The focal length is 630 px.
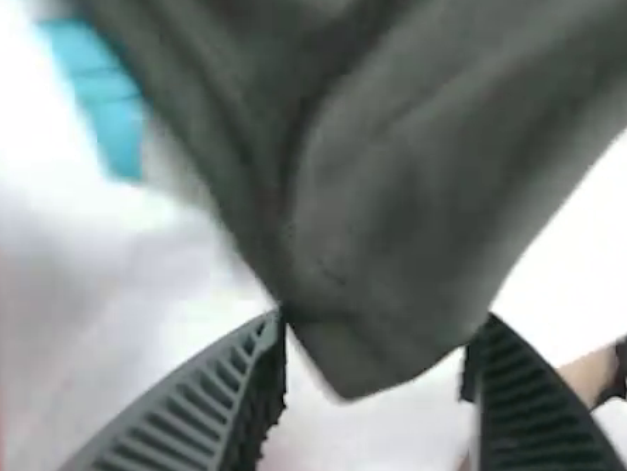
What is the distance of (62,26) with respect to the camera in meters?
0.12

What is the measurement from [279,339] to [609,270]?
0.429ft

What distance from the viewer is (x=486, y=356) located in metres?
0.11

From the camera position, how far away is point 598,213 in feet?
0.63

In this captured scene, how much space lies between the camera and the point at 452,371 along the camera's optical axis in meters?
0.22

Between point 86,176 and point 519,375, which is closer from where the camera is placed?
point 519,375

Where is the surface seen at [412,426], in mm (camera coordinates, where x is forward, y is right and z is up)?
(235, 36, -70)

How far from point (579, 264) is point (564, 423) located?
0.12 meters

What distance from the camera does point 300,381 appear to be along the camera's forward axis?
0.21 metres

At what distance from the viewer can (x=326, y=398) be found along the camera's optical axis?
0.22 meters

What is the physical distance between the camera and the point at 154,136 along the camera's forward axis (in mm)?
139

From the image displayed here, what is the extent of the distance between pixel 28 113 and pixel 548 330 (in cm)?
17.3

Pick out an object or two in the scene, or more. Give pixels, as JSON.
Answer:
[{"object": "dark cloth", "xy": [365, 226]}]

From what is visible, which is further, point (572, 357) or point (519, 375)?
point (572, 357)

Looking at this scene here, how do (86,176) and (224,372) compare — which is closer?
(224,372)

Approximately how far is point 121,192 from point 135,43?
0.04m

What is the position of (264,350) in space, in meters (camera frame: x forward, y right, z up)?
(0.115, -0.009, -0.021)

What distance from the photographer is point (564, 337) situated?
0.22 metres
